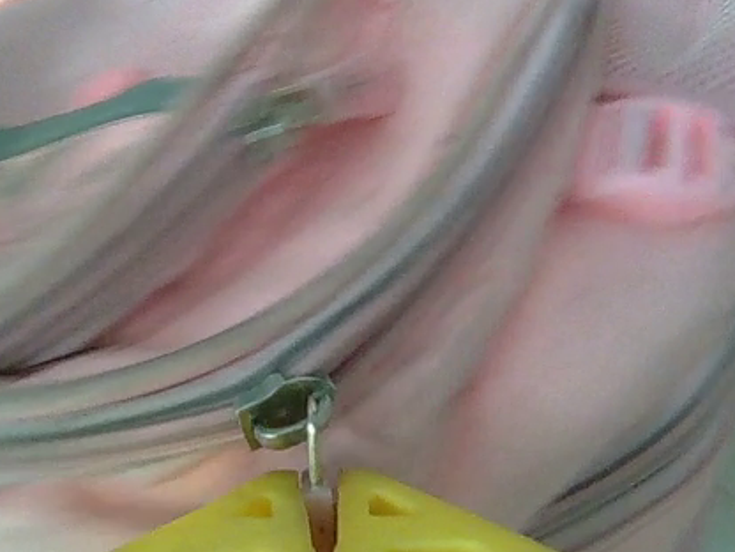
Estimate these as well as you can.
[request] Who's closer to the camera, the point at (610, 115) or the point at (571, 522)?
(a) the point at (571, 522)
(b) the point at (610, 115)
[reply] (a)
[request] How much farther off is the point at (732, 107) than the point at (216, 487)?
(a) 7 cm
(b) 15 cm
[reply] (a)
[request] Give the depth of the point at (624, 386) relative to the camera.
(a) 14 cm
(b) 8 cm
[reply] (a)
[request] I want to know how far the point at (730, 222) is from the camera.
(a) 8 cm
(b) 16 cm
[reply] (b)
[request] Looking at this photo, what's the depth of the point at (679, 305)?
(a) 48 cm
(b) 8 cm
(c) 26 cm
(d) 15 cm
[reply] (d)
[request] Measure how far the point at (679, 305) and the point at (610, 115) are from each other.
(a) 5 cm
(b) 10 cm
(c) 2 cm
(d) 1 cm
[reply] (a)
